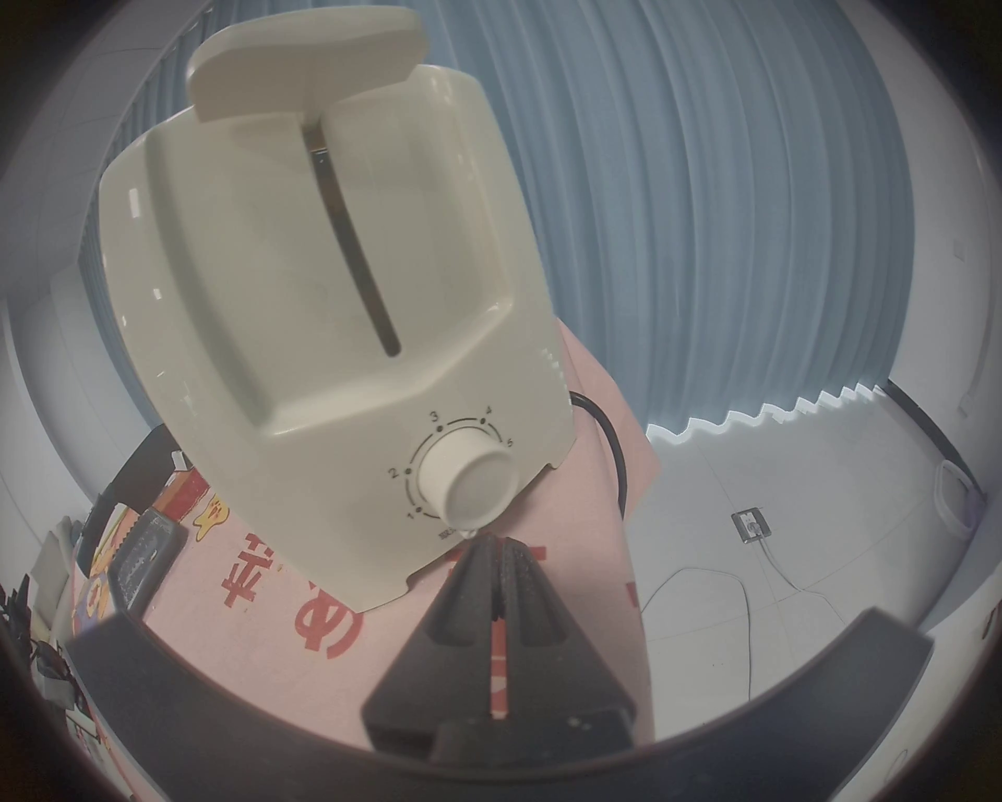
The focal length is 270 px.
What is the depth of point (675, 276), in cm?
72.6
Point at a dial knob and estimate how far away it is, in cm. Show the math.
Position in the image: (474, 491)
Endpoints: (434, 513), (500, 442)
Size in the image = sqrt((500 - 434)**2 + (513 - 442)**2) = 97 px
True size ~ 2.7 cm
Depth = focal length * true size / size in the image = 270 * 2.7 / 97 = 7.5 cm
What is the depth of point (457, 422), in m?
0.077
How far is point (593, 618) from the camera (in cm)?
7.0
